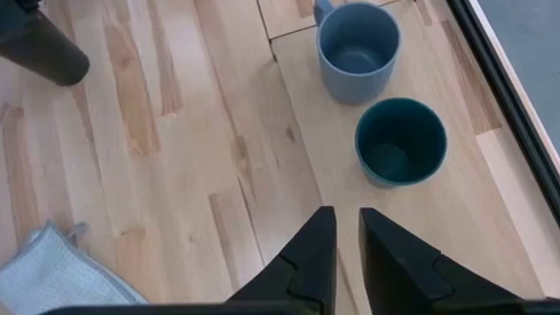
<question>Seen from the wrist camera, if the dark teal tapered cup were carried over to a box held by the gripper, which way would the dark teal tapered cup move, right or left?</question>
<answer>Left</answer>
<question>In a left-to-right mirrored copy of this picture, which half holds the dark teal tapered cup: left or right?</question>
<answer>Left</answer>
<question>Sweeping your gaze up the frame from its lower edge, which would you notice first, the dark teal tapered cup or the grey-blue mug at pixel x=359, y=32?</question>
<answer>The dark teal tapered cup</answer>
